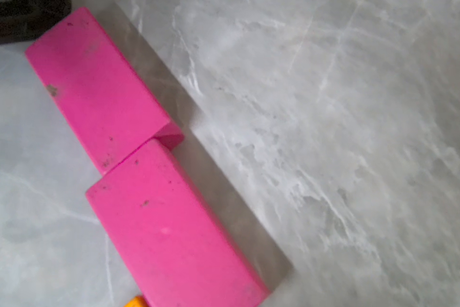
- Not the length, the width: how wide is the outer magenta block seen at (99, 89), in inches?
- About 1.1 inches.
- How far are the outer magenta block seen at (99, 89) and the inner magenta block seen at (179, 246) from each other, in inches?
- About 2.4 inches.
